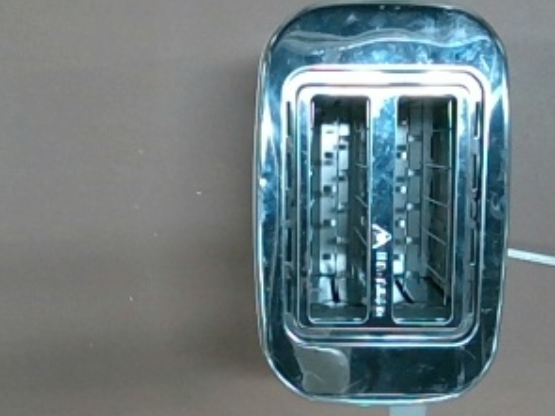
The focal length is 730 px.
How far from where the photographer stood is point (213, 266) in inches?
24.84

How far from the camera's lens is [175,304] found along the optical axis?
25.00 inches

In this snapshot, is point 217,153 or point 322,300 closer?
point 322,300

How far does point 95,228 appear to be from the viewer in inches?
24.92

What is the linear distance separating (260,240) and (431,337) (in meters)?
0.121

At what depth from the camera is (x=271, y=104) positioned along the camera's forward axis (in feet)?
1.433

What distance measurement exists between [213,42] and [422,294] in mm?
271

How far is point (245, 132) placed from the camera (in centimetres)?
62.0

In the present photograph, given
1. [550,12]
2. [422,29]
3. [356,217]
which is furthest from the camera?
[550,12]

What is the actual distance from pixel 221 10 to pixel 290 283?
273mm

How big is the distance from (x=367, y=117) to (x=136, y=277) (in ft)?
0.937

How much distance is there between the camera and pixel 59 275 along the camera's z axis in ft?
2.092

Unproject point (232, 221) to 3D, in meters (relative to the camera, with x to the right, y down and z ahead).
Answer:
(-0.038, 0.012, 0.627)

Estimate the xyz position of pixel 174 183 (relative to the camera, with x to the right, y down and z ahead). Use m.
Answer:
(-0.088, -0.021, 0.626)

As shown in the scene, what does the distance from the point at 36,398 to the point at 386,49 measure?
44.2cm

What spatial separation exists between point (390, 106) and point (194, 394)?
33.7 cm

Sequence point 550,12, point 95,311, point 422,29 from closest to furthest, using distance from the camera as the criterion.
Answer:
point 422,29 → point 550,12 → point 95,311

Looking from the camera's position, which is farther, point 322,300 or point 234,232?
point 234,232

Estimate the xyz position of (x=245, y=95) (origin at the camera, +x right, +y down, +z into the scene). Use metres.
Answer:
(-0.027, -0.095, 0.617)

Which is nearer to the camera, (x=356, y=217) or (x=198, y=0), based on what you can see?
(x=356, y=217)

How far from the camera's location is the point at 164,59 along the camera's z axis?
0.618 meters

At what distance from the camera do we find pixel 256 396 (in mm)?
639

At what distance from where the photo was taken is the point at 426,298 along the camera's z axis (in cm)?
51.9
